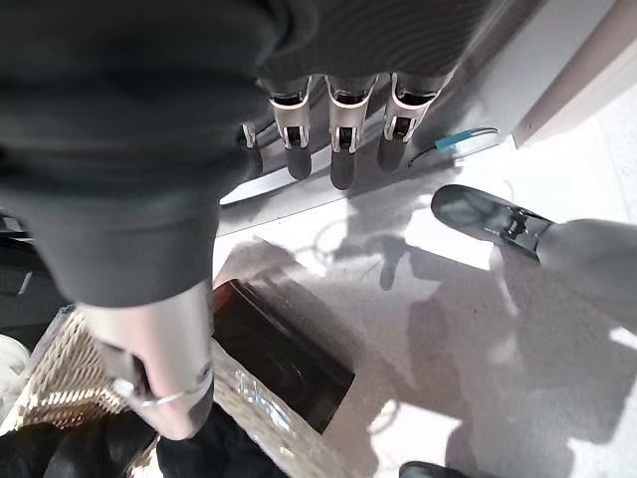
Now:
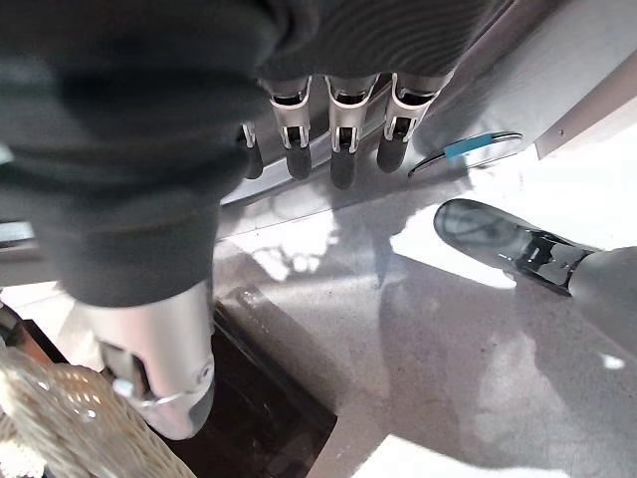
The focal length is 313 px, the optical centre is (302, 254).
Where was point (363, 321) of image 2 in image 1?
[374, 292]
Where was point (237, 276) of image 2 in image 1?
[263, 260]
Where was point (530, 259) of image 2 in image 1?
[509, 231]
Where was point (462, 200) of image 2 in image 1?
[454, 185]
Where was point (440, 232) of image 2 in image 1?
[436, 213]
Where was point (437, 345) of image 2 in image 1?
[437, 309]
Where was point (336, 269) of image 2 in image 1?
[349, 249]
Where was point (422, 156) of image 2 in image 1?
[418, 150]
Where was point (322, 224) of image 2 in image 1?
[336, 211]
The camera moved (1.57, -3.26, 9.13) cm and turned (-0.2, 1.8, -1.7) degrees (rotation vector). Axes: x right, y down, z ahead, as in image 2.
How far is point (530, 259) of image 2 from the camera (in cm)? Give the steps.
Same point in image 1: (509, 231)
Lens distortion: small
With the camera's turn undone = (509, 231) rotated by (0.2, -1.8, 1.7) degrees = (496, 236)
Parallax in x = 496 - 530 = -34 px
Pixels from centre = 496 - 302 = 194 px
Depth = (focal length × move right - pixels from centre × move ahead) / parallax = (313 × 1.57 - 194 × 9.13) / (-34) = (491.41 - 1771.22) / (-34) = -1279.81 / (-34) = 37.6 cm
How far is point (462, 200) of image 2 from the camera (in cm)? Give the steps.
Same point in image 1: (454, 185)
Lens distortion: small
With the camera's turn undone = (454, 185) rotated by (0.2, -1.8, 1.7) degrees = (444, 189)
Parallax in x = 444 - 462 = -18 px
Pixels from centre = 444 - 302 = 142 px
Depth = (focal length × move right - pixels from centre × move ahead) / parallax = (313 × 1.57 - 142 × 9.13) / (-18) = (491.41 - 1296.46) / (-18) = -805.05 / (-18) = 44.7 cm
